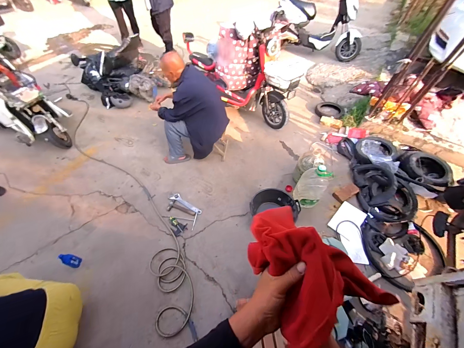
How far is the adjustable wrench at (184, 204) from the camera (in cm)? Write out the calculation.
Edges: (167, 207), (201, 212)
Physical size across the view ≈ 30.2 cm
Apparent size = √((201 − 167)² + (212 − 207)²) = 34 px
Focal length ≈ 200 px
Depth = focal length × physical size / apparent size = 200 × 30.2 / 34 = 177.6 cm
